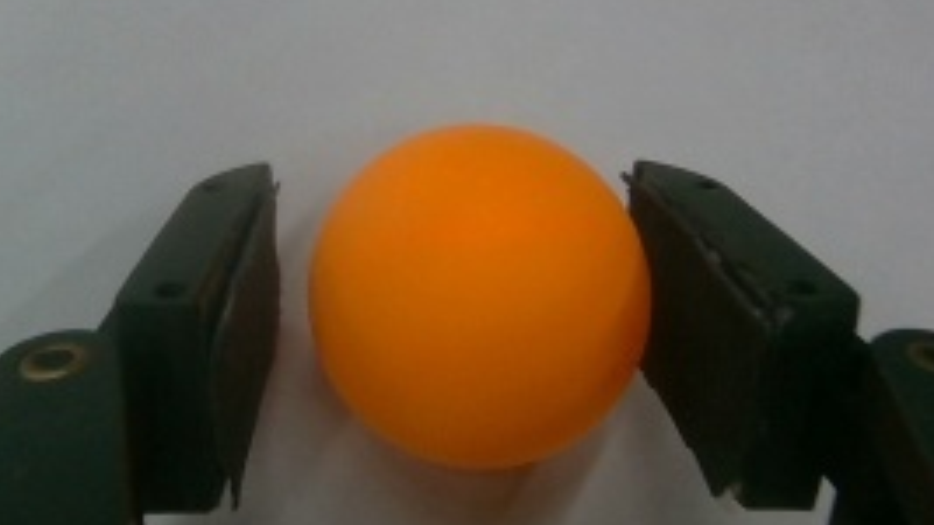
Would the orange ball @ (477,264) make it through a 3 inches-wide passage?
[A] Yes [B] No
[A]

